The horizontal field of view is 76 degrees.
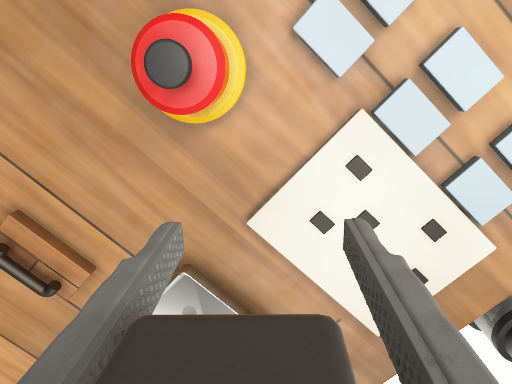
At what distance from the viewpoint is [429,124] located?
1.231 feet

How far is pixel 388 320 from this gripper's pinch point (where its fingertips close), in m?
0.078

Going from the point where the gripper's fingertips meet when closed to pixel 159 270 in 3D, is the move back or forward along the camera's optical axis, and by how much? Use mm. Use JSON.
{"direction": "back", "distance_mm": 34}

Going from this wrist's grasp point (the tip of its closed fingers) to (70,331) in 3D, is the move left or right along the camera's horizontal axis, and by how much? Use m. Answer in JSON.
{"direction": "left", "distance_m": 0.055}

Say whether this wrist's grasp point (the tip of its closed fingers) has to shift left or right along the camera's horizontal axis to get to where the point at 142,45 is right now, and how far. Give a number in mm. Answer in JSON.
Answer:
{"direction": "left", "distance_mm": 106}

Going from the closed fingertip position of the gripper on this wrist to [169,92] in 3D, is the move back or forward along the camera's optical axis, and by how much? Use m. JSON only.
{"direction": "forward", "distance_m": 0.143}

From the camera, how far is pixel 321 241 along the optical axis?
43.1 cm

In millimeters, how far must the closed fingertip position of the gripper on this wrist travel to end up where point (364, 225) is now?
50

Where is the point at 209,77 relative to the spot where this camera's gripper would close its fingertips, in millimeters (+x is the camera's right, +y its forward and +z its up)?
(-46, 138, 128)

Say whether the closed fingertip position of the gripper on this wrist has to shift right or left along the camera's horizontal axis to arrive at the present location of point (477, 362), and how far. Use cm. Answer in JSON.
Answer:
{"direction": "right", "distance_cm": 4.9}

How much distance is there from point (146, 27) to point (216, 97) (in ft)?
0.283

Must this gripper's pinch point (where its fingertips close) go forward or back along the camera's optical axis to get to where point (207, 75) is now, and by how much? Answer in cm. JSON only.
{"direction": "forward", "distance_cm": 13.7}

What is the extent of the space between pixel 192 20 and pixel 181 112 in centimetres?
8.2

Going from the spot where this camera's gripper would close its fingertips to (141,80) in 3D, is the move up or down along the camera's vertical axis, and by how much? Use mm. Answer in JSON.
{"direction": "up", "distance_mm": 127}

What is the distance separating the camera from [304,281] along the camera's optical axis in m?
0.463

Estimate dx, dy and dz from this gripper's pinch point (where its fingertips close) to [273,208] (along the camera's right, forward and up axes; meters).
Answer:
(0.019, 0.252, 0.001)

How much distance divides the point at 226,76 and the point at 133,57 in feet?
0.287

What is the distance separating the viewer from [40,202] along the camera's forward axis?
0.441 metres

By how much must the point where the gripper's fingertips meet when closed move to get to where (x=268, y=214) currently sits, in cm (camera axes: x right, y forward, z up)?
(1.3, 25.5, -0.7)

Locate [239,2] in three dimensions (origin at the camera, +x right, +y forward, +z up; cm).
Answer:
(-1.8, 35.6, 20.6)
